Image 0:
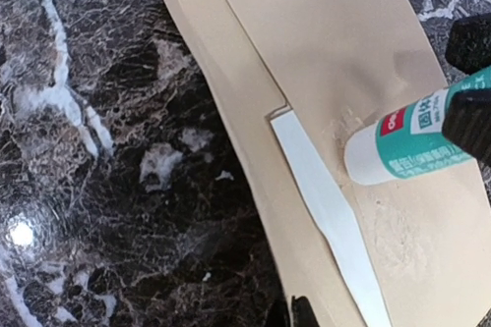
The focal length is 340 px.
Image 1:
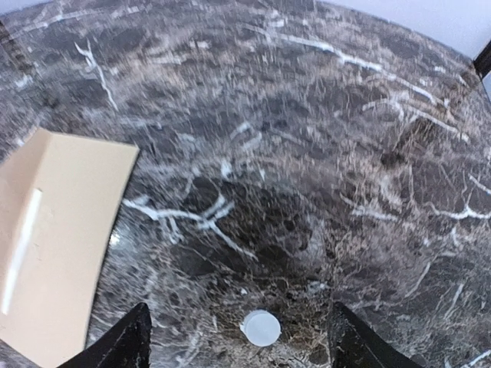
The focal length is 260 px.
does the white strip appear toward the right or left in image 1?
left
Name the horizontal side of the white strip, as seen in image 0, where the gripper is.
left
